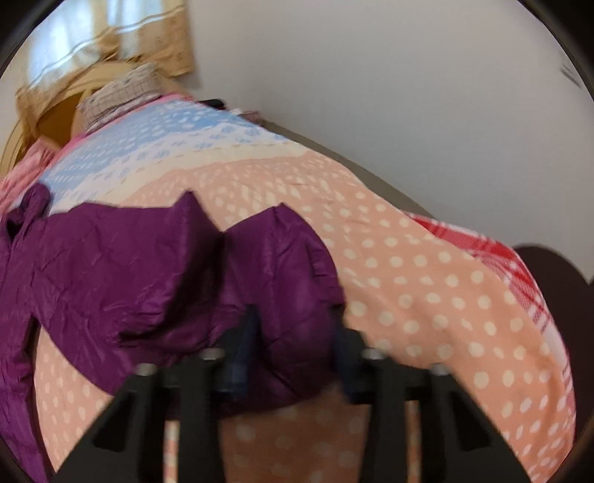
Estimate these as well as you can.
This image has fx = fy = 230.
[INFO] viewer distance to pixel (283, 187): 252 mm
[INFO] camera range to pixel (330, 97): 1022 mm
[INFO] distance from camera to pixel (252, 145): 363 mm
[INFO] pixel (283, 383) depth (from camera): 94 mm
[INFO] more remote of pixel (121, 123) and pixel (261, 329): Pixel (121, 123)
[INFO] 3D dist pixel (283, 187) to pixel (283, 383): 208 mm
